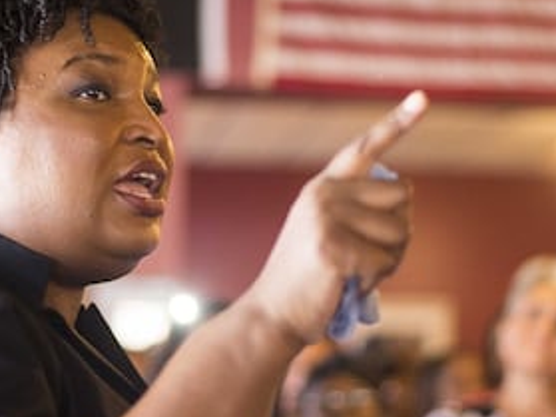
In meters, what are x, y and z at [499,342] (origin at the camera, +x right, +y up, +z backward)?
(0.65, -0.39, -4.18)

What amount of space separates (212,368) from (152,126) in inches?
16.3

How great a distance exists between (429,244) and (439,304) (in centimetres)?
52

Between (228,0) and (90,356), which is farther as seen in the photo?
(228,0)

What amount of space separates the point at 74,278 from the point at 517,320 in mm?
2779

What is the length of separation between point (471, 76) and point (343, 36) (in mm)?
607

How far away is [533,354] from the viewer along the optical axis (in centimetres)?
396

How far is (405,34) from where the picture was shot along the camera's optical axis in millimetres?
6313

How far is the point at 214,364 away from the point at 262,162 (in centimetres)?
1088

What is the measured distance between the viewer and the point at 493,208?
12.5 meters

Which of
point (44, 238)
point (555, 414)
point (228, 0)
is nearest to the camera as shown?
point (44, 238)

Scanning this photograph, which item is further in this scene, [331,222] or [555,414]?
[555,414]

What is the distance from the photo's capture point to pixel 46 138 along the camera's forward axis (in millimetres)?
1377

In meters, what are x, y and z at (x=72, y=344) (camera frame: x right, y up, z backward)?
(-0.20, -0.13, -1.39)

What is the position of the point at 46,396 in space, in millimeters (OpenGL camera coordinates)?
(-196, -158, -1188)

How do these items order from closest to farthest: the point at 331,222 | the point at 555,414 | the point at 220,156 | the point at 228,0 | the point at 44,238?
the point at 331,222
the point at 44,238
the point at 555,414
the point at 228,0
the point at 220,156

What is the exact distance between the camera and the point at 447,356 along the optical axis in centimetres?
768

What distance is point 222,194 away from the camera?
477 inches

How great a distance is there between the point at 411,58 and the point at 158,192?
4.99 meters

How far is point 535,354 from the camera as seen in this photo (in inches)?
156

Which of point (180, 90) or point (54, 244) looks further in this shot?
point (180, 90)

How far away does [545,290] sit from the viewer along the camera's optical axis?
13.4ft

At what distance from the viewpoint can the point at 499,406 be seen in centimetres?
397
